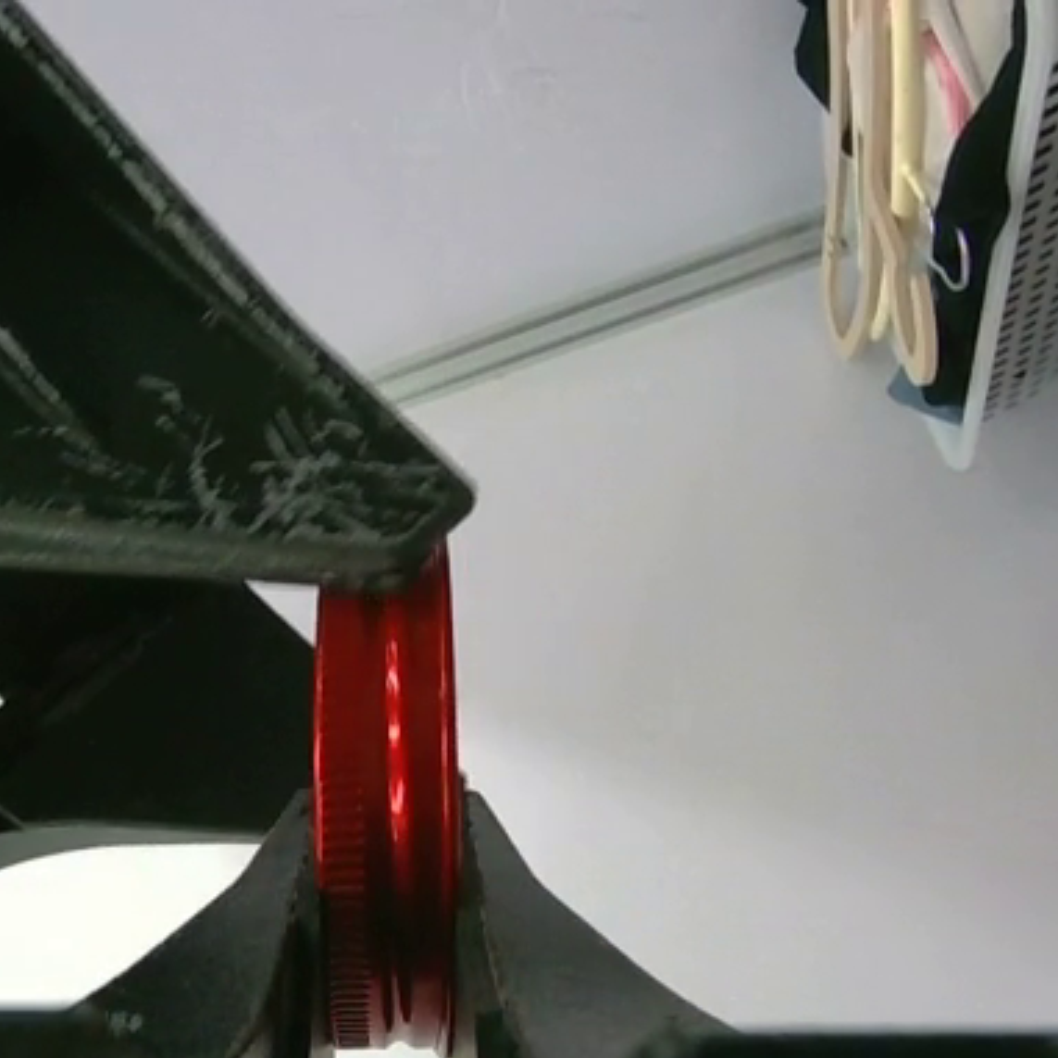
The length of the lid is about 46 millimeters.
The width across the lid works out to 14 millimeters.
